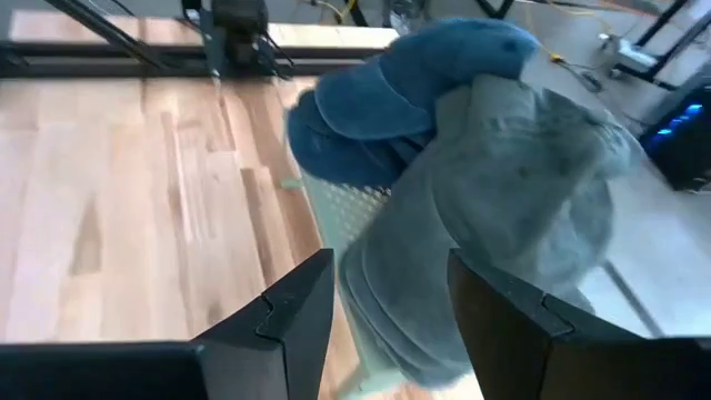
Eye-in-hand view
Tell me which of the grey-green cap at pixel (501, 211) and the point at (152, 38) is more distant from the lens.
the point at (152, 38)
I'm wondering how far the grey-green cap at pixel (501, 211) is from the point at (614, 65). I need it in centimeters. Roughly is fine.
349 centimeters
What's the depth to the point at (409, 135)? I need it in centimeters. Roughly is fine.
35 centimeters
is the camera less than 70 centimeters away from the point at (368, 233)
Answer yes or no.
yes
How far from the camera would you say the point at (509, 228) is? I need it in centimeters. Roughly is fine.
26 centimeters
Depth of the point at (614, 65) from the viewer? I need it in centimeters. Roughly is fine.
292 centimeters
